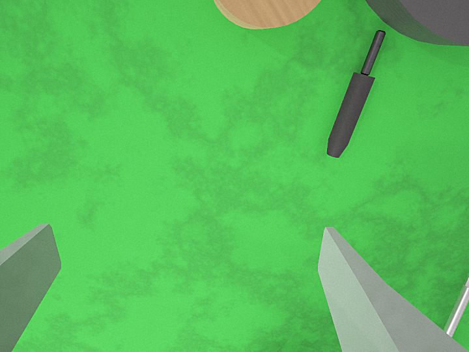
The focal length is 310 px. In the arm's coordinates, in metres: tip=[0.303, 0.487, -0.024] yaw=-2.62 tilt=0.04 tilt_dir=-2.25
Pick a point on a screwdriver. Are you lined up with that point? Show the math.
Screwdriver: at (458, 309)
Where the gripper would land: (199, 173)
Error right in the picture ≈ 0.156 m
Error up in the picture ≈ -0.087 m
Picture right, in the arm's axes = (cos(yaw), sin(yaw)) = (cos(-2.62), sin(-2.62)) = (-0.867, -0.498)
Picture up, in the arm's axes = (-sin(yaw), cos(yaw)) = (0.498, -0.867)
Move = error right · picture right + error up · picture up = 0.156 · (-0.867, -0.498) + (-0.087) · (0.498, -0.867) = (-0.179, -0.002) m
Goal = tip + move = (0.303, 0.487) + (-0.179, -0.002) = (0.124, 0.485) m
Length of the move = √((-0.179)² + (-0.002)²) = 0.179 m
Lined up (within 0.02 m)? 0.179 ≥ 0.02, so no
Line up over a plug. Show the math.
Plug: at (354, 101)
Where the gripper would land: (199, 173)
Error right in the picture ≈ 0.068 m
Error up in the picture ≈ 0.038 m
Picture right, in the arm's axes = (cos(yaw), sin(yaw)) = (cos(-2.62), sin(-2.62)) = (-0.867, -0.498)
Picture up, in the arm's axes = (-sin(yaw), cos(yaw)) = (0.498, -0.867)
Move = error right · picture right + error up · picture up = 0.068 · (-0.867, -0.498) + 0.038 · (0.498, -0.867) = (-0.040, -0.067) m
Goal = tip + move = (0.303, 0.487) + (-0.040, -0.067) = (0.263, 0.420) m
Length of the move = √((-0.040)² + (-0.067)²) = 0.078 m
Lined up already (within 0.02 m)? 0.078 ≥ 0.02, so no
